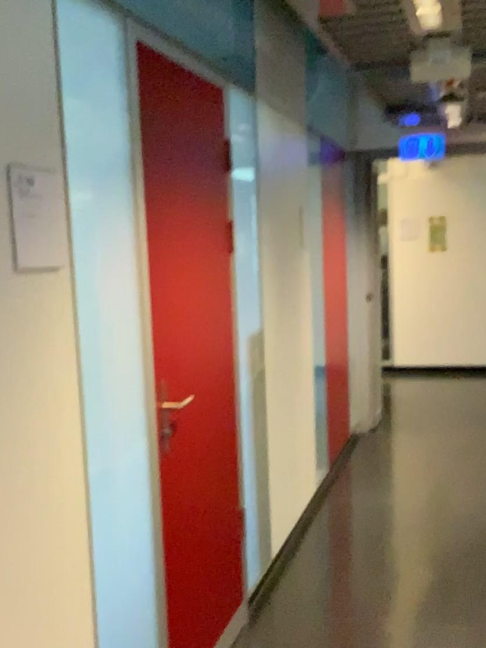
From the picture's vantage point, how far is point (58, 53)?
6.99 ft

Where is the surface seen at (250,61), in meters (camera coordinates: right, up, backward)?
(0.03, 1.10, -3.98)

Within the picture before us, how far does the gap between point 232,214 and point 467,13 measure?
1.11m

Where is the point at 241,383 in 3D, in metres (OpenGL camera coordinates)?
(-0.01, -0.24, -3.74)

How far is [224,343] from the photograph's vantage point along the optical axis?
3.47m

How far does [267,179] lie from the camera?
13.7 feet

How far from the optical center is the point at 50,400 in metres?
2.05

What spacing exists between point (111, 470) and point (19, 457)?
1.78 ft

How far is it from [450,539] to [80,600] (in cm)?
288

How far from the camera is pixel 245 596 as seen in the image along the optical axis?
12.4 ft

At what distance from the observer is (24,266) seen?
6.39ft

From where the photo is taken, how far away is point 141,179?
2.67 m

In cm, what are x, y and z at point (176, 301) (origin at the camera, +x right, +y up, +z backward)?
(-21, 7, -295)

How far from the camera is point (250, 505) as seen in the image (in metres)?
3.84

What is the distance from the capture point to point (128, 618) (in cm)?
252
